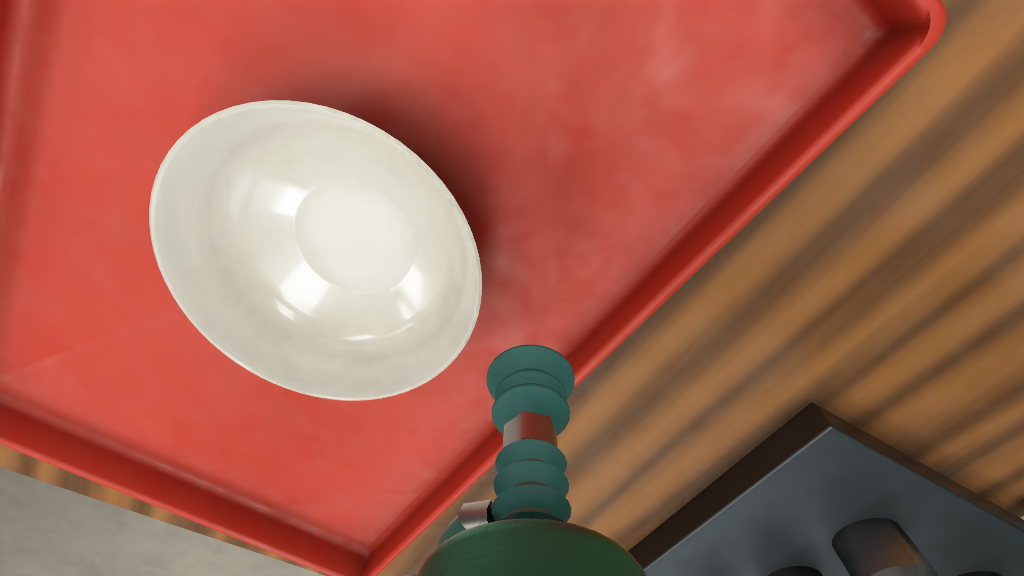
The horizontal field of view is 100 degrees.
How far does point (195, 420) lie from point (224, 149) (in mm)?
245

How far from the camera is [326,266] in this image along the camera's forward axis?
0.861 feet

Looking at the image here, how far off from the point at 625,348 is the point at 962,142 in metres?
0.214

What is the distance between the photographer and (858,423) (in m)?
0.325

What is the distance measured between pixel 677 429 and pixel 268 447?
0.328 metres

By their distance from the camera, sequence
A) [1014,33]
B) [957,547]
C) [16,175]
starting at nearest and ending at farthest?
[1014,33] < [16,175] < [957,547]

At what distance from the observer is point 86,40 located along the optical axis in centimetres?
21.6

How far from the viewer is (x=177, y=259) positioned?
217mm

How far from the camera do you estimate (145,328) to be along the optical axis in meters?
0.298

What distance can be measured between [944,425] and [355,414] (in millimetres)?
445

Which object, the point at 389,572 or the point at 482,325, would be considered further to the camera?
the point at 389,572

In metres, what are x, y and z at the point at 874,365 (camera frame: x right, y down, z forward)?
(0.253, 0.054, 0.300)

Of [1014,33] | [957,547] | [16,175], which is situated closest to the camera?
[1014,33]

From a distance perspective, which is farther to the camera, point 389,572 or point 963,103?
point 389,572

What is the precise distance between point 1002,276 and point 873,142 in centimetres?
13.3

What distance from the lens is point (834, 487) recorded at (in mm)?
323

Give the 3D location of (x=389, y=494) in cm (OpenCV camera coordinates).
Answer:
(-10.6, 17.9, 37.2)

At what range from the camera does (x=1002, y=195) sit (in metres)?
0.242

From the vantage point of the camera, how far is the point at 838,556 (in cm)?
34.9

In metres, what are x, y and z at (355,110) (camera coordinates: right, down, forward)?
(-0.082, -0.093, 0.227)

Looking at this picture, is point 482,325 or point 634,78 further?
point 482,325

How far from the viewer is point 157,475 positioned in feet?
1.178

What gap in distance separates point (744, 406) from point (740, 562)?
158mm
